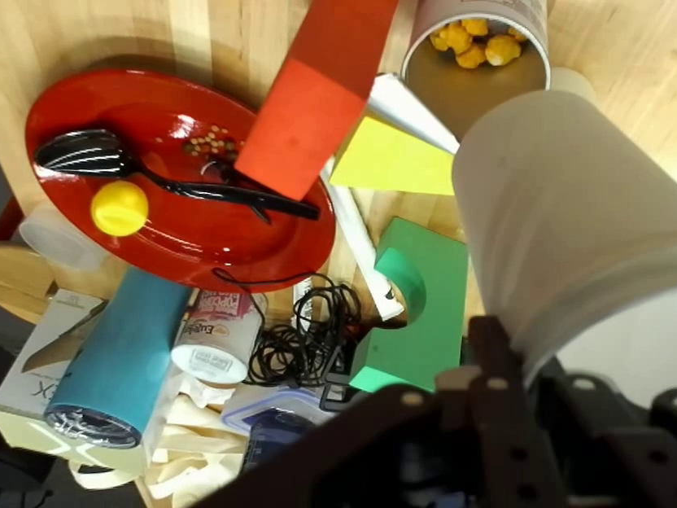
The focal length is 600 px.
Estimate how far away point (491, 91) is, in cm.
34.6
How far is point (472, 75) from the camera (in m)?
0.362
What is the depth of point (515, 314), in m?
0.148
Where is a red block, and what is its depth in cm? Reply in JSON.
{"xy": [311, 112], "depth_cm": 25.4}
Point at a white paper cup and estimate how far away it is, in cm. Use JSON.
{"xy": [629, 291], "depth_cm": 12.8}
